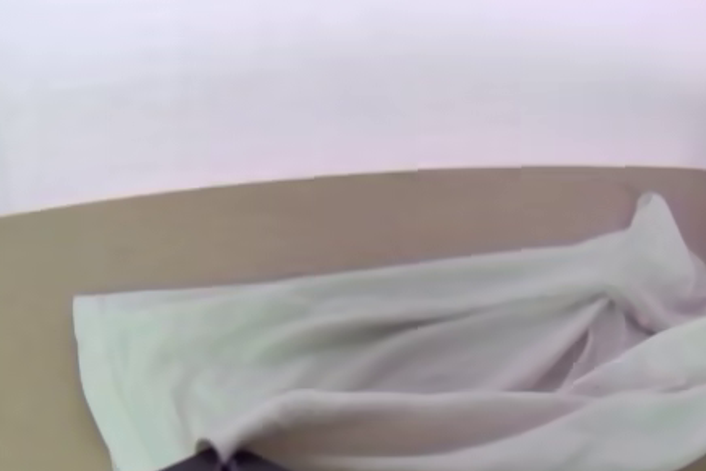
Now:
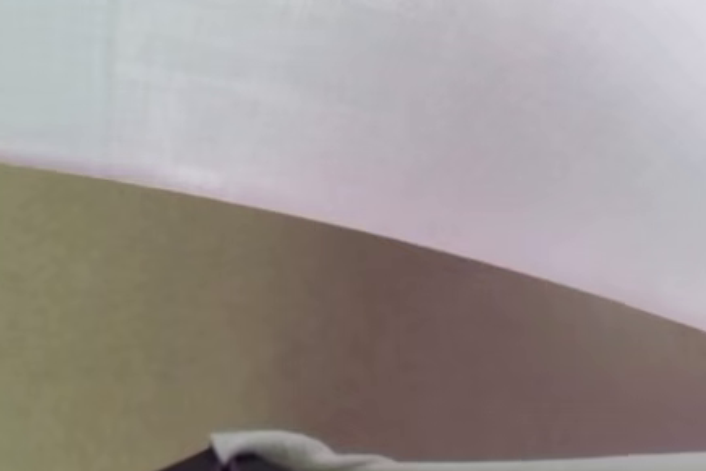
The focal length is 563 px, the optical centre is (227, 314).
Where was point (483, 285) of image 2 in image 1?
[232, 195]
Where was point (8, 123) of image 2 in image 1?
out of view
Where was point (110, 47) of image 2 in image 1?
[1, 147]
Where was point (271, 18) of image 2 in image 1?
[65, 108]
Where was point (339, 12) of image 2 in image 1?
[93, 93]
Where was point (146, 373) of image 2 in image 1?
[60, 281]
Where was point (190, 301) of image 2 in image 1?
[73, 248]
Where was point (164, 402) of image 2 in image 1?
[71, 289]
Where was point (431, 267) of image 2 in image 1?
[197, 197]
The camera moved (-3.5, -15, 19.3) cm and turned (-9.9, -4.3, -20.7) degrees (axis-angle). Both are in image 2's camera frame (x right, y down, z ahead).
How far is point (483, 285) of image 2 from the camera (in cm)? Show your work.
Match in image 1: (232, 195)
Lens distortion: too large to triangulate
Estimated depth ≈ 24.9 cm
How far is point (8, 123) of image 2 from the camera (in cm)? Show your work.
Match in image 1: out of view, so can't triangulate
Estimated depth ≈ 22.9 cm
